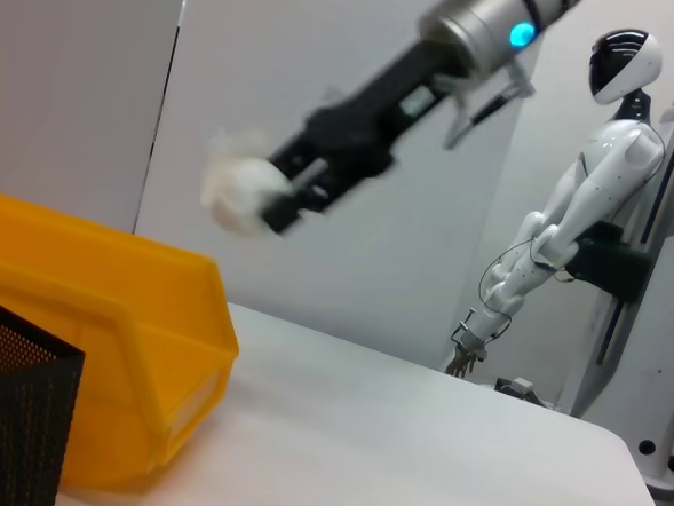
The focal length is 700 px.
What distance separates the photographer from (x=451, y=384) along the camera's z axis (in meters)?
0.75

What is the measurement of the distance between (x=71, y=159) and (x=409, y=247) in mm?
380

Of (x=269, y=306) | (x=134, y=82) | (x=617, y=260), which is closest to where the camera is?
(x=134, y=82)

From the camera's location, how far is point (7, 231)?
0.51 meters

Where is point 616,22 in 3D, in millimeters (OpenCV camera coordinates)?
(953, -789, 2396)

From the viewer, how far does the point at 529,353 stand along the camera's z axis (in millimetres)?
2656

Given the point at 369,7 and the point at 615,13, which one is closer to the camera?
the point at 369,7

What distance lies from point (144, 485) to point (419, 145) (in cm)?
50.3

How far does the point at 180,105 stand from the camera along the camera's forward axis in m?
0.82

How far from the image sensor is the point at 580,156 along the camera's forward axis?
2.02 meters

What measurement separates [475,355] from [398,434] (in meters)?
1.51

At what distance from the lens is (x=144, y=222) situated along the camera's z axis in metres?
0.85

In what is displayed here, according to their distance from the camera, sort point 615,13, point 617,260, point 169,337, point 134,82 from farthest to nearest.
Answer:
point 615,13 > point 617,260 > point 134,82 > point 169,337

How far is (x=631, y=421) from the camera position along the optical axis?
6.590 ft

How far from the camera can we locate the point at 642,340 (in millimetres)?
1985

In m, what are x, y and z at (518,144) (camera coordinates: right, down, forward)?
(0.649, -0.387, 2.493)

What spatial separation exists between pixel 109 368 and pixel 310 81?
1.643 ft

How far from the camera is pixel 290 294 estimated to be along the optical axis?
0.84 m

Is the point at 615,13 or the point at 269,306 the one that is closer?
the point at 269,306

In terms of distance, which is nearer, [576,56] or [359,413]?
[359,413]

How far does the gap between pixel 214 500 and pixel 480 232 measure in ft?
1.58

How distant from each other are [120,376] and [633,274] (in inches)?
70.27

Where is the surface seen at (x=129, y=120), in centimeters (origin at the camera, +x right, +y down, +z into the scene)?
(-22.6, -14.5, 76.6)
